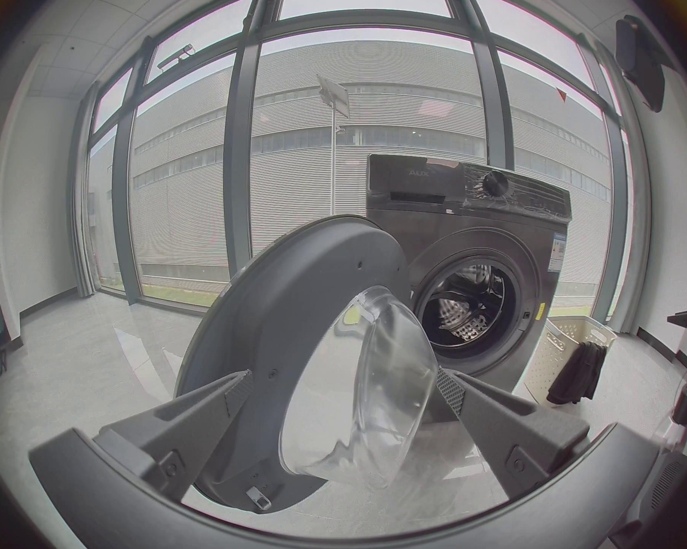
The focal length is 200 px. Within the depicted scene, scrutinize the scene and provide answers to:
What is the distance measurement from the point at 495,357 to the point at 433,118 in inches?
46.08

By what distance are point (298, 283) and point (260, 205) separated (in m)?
1.132

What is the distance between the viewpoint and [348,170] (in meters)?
0.983

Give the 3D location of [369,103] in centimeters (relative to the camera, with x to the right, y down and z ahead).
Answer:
(14.7, -94.2, 87.1)

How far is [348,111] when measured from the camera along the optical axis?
2.933ft

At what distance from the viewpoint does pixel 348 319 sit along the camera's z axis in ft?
0.654

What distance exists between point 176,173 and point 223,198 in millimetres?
583

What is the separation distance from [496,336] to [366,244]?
0.567 m

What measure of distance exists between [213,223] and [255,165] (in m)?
0.455

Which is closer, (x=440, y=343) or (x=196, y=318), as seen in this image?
(x=440, y=343)

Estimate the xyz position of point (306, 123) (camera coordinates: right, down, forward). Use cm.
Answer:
(-20.5, -85.5, 93.8)

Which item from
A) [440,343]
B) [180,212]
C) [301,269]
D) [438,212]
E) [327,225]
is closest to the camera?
[301,269]

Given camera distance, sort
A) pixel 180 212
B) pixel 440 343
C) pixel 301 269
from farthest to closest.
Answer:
pixel 180 212 → pixel 440 343 → pixel 301 269

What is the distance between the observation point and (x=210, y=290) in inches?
50.39

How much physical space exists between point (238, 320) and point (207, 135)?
4.787 feet

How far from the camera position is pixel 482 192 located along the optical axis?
0.366 metres

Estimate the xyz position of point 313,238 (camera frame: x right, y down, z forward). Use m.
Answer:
(-0.023, -0.028, 0.152)

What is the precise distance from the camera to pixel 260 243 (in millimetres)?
1136

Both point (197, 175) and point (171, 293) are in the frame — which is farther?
point (171, 293)

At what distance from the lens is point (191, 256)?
3.952 ft

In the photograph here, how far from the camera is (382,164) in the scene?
384 mm

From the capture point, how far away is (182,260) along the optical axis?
4.030 feet

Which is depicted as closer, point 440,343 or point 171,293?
point 440,343
